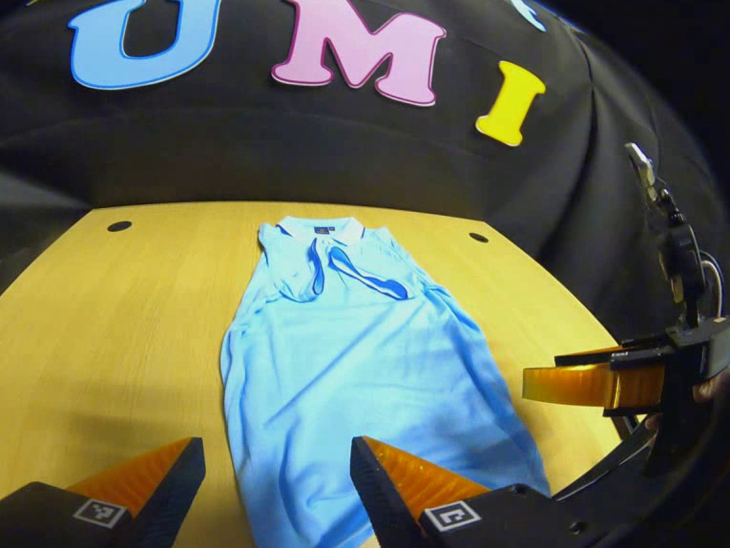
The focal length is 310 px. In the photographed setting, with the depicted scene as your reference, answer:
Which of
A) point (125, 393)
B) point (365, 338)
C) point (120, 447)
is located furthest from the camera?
point (365, 338)

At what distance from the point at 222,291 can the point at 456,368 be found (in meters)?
0.306

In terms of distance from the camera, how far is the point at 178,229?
0.478 metres

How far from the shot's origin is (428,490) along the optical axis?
80 millimetres

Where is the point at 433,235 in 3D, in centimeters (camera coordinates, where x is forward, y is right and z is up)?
(67.9, 15.8, 10.0)

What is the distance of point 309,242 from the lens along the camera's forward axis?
1.668ft

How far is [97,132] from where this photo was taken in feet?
1.196

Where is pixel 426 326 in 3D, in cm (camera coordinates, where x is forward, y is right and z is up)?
(37.7, 7.9, -7.3)

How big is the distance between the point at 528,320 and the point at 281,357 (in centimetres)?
40.7

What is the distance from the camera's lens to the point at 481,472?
21.2 cm

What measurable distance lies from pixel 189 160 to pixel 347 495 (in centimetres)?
66.8

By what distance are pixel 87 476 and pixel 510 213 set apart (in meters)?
1.057

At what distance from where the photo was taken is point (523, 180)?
779 millimetres

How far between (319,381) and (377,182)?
551 mm

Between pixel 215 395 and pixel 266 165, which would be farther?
pixel 266 165

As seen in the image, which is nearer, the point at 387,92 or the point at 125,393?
the point at 125,393

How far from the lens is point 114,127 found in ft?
1.241

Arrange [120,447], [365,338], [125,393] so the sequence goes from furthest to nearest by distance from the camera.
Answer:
[365,338]
[125,393]
[120,447]

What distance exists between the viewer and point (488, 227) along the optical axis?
860 millimetres

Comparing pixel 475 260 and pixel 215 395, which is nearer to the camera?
pixel 215 395

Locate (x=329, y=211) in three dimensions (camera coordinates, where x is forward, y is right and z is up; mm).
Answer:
(668, -73, 159)

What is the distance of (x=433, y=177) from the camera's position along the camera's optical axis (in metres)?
0.713

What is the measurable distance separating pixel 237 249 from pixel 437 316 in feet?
1.060
